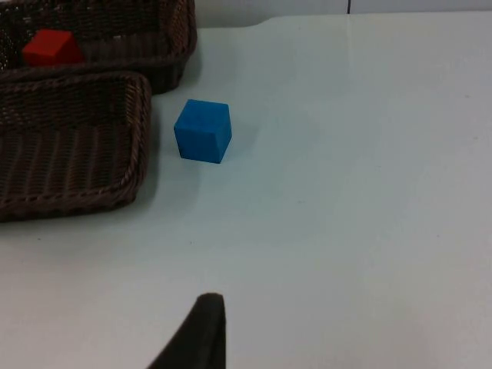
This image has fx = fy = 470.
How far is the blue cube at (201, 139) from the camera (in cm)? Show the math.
Actual span ≈ 6.7 cm
Endpoints: (199, 160), (206, 101)
Apparent span = √((206 − 199)² + (160 − 101)²) = 59 px
Distance from the camera = focal length × actual span / apparent span = 470 × 6.7 / 59 = 53.4 cm
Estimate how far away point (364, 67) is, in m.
0.634
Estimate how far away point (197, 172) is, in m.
0.533
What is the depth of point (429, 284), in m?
0.423
